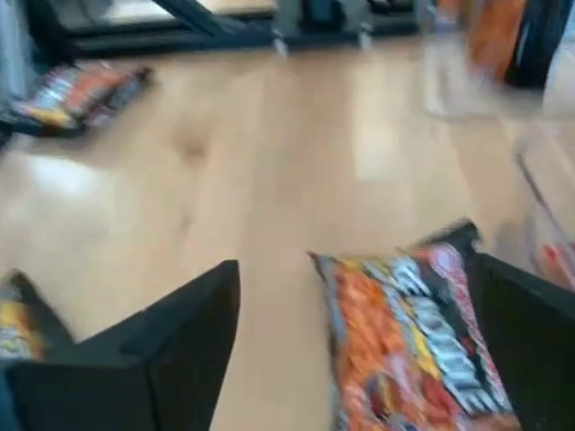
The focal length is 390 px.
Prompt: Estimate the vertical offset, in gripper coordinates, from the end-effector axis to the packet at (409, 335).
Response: 8.4 cm down.

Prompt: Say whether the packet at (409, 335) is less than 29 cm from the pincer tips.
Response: Yes.

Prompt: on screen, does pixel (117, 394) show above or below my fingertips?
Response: Below.

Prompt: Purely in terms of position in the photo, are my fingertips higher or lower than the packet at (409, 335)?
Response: Higher.

